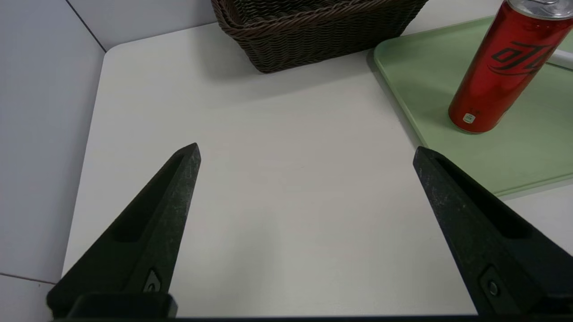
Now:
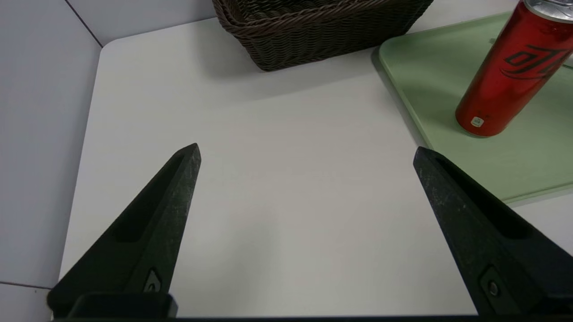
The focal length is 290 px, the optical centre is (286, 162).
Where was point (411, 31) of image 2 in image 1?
[405, 33]
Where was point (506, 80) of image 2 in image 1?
[495, 76]
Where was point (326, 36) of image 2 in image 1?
[322, 37]
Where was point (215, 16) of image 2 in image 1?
[215, 20]
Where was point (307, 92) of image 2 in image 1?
[305, 93]
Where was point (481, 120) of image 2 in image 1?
[473, 117]
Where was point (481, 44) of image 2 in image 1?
[472, 44]
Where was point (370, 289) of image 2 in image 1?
[366, 281]
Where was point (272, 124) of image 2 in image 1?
[270, 123]
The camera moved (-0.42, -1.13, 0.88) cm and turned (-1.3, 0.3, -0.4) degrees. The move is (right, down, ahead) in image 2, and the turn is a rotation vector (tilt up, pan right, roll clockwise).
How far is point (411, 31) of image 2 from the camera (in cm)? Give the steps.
Match in image 1: (405, 33)
Lens distortion: small
With the camera's turn undone = (405, 33) rotated by (1.3, -0.3, 0.4) degrees = (405, 26)
Shift in x = 405 − 411 = -6 px, too small to triangulate
Estimated depth ≈ 44.0 cm
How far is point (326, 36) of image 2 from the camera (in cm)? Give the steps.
Match in image 1: (322, 37)
Lens distortion: small
With the camera's turn undone = (322, 37) rotated by (1.3, -0.3, 0.4) degrees = (322, 29)
Shift in y = 29 − 36 = -7 px, too small to triangulate
Estimated depth ≈ 37.3 cm
